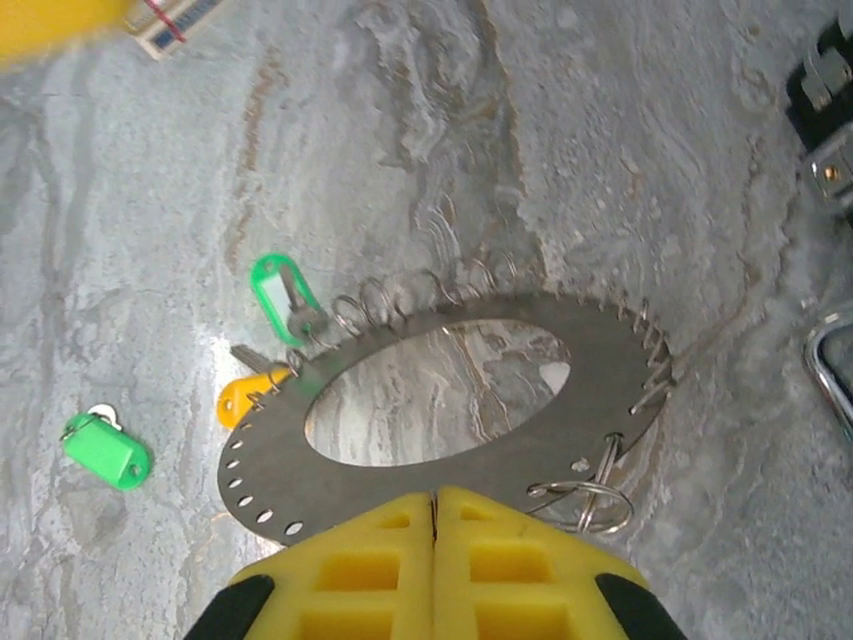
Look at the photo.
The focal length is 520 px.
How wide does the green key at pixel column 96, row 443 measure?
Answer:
2.2 centimeters
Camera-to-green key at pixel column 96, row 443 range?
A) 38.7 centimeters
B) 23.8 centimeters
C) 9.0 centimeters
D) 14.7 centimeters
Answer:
B
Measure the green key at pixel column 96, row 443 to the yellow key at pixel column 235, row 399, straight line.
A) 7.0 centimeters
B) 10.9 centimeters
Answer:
A
